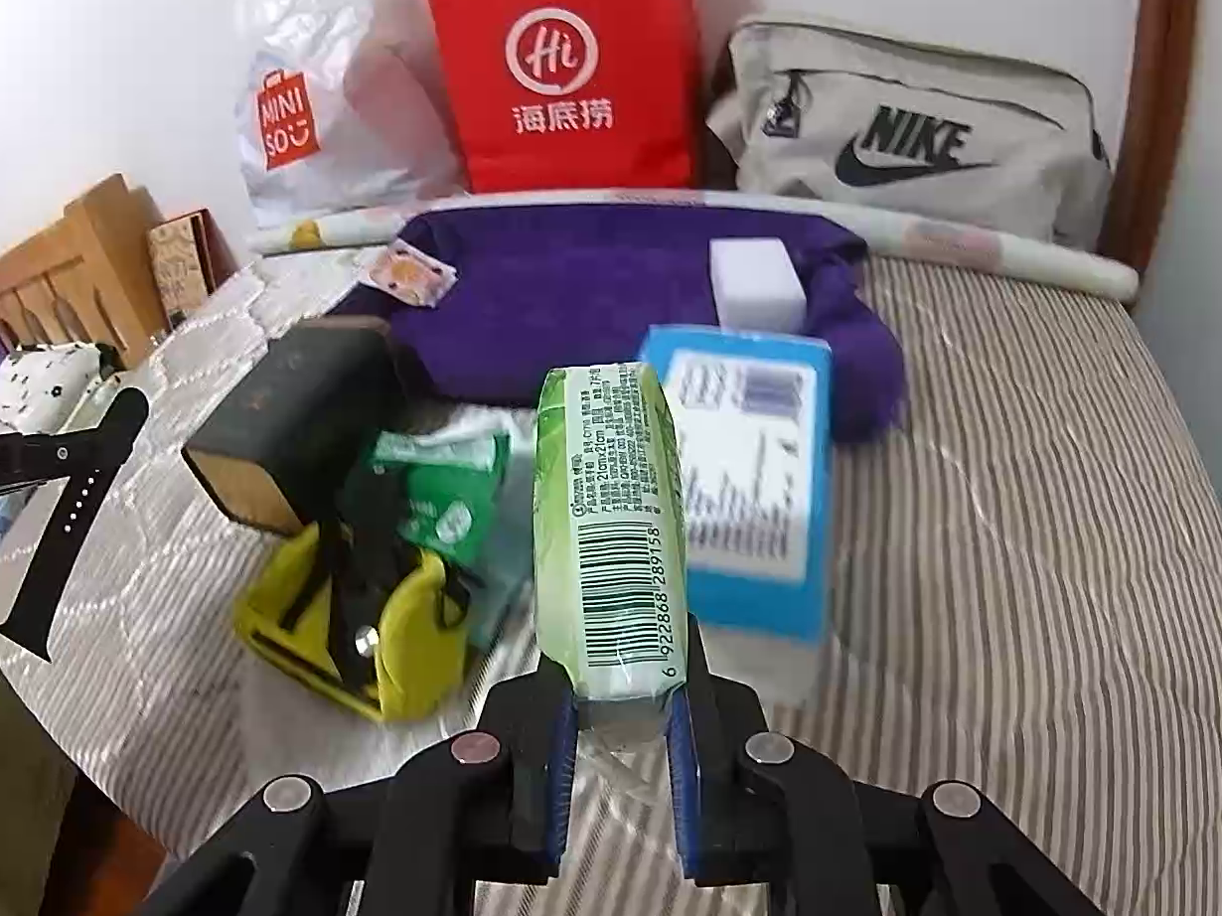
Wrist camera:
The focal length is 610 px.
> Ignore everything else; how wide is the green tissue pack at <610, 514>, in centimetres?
About 2.8cm
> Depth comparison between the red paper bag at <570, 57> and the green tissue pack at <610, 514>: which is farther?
The red paper bag
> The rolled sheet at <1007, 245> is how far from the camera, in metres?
About 0.398m
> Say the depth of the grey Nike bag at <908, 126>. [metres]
About 0.394m
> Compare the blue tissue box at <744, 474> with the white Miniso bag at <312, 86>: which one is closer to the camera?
The blue tissue box
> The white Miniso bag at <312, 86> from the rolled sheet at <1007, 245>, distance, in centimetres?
About 63.5cm
